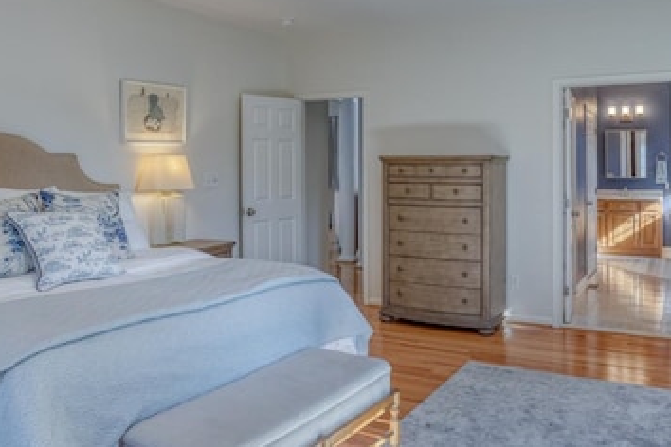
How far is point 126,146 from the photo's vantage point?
14.5ft

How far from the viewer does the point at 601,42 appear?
446 centimetres

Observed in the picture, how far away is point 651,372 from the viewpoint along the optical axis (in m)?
3.80

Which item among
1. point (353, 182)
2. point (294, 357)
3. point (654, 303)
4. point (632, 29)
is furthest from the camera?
point (353, 182)

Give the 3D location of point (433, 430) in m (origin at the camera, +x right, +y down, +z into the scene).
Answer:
(0.48, 0.99, 3.06)

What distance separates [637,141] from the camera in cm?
814

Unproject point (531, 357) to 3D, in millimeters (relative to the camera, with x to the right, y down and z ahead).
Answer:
(1334, 894, 4174)

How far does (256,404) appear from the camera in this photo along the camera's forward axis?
2266mm

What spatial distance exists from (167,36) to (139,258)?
200 cm

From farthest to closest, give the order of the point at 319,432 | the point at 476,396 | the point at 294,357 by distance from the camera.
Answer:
the point at 476,396 > the point at 294,357 > the point at 319,432

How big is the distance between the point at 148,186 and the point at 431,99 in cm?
243

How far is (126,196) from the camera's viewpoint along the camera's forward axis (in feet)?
12.9

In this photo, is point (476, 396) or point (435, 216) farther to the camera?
point (435, 216)

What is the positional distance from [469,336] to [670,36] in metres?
2.67

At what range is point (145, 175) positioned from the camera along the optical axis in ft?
14.5

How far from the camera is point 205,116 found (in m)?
5.04

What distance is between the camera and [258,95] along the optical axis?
17.9 feet

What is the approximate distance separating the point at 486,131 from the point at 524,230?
2.86 ft

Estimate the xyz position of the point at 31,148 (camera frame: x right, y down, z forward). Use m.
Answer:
(-1.81, -0.46, 3.82)

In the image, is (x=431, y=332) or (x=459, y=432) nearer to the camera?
(x=459, y=432)

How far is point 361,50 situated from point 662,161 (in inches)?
195

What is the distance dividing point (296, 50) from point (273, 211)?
63.0 inches

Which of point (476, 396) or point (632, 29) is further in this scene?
point (632, 29)
